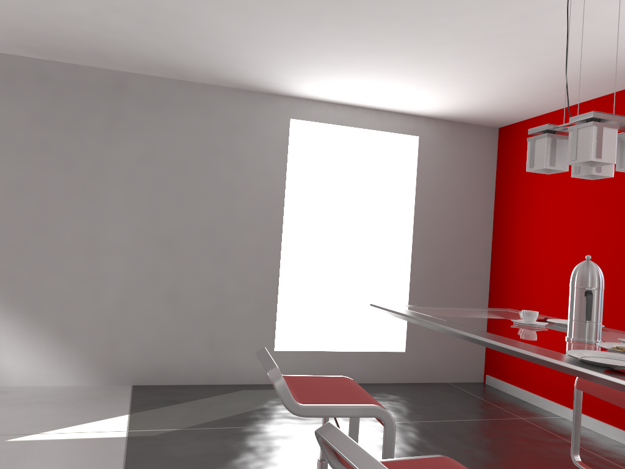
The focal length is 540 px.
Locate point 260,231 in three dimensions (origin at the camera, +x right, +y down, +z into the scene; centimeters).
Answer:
(-47, -2, 483)

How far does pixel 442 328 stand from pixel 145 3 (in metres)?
2.52

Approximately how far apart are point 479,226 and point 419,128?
117cm

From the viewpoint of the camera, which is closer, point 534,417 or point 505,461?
point 505,461

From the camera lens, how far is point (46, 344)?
14.2 ft

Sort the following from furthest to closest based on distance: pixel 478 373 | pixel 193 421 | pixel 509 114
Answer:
pixel 478 373
pixel 509 114
pixel 193 421

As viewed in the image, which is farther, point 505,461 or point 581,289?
point 505,461

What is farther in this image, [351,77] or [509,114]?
[509,114]

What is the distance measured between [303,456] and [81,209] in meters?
2.65

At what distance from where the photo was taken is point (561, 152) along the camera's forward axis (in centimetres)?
188

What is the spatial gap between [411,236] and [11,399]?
11.9 ft

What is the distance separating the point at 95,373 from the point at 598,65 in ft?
14.5

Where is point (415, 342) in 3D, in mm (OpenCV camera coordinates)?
(1008, 1056, 5275)

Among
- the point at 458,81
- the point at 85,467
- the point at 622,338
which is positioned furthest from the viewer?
the point at 458,81

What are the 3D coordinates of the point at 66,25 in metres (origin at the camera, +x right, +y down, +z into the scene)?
(-1.63, -1.38, 3.57)

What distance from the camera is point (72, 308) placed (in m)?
4.38

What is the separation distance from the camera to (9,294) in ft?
13.9

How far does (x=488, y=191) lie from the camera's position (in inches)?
217

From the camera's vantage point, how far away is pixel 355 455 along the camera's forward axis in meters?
1.07

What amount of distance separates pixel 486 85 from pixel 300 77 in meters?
1.47

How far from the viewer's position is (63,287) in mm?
4359

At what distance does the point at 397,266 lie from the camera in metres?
5.53

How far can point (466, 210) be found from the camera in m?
5.45
